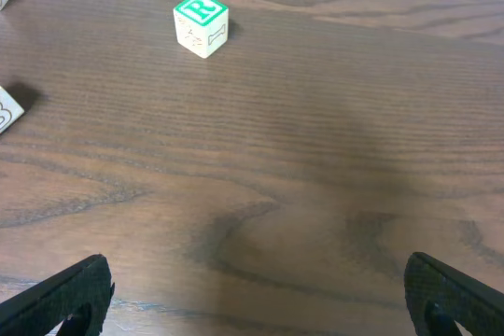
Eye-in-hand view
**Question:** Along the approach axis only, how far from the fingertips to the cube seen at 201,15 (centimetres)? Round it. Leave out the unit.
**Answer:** 17

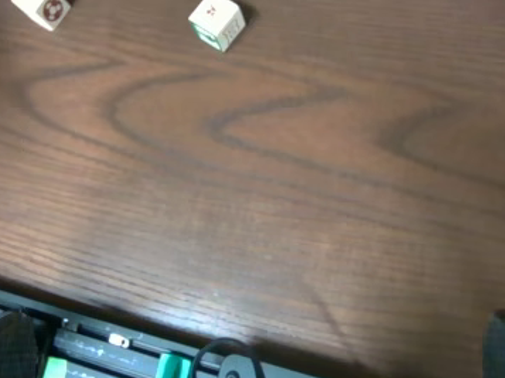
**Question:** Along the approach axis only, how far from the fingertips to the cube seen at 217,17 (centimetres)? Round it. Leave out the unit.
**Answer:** 31

